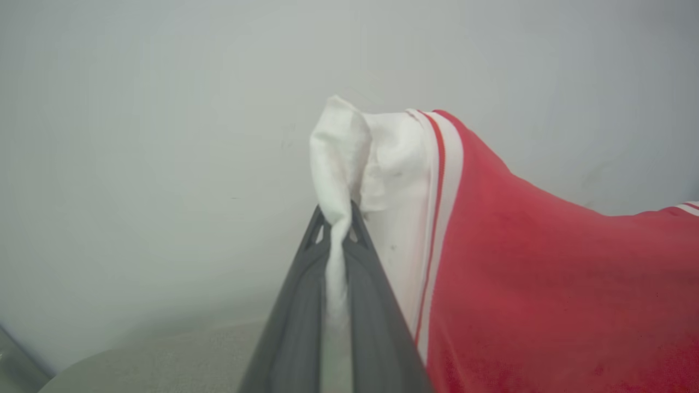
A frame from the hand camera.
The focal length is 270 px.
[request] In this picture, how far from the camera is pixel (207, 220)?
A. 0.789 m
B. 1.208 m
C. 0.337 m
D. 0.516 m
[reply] D
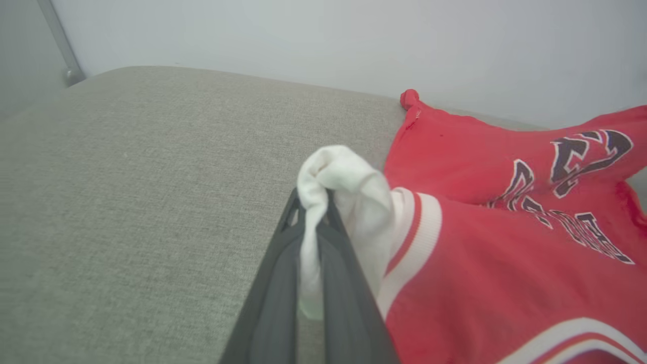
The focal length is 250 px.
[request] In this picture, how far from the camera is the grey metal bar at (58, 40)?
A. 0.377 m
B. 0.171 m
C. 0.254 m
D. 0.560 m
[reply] D
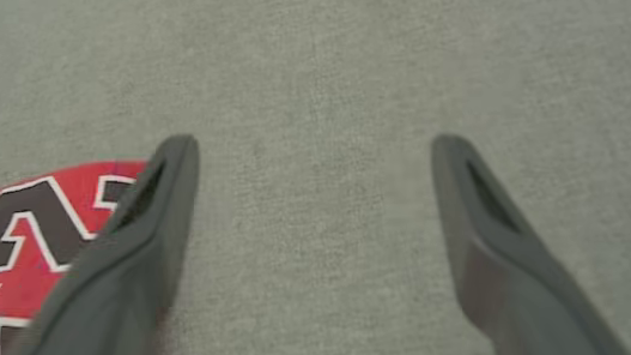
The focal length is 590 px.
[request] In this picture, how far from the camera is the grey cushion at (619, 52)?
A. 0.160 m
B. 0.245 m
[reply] B
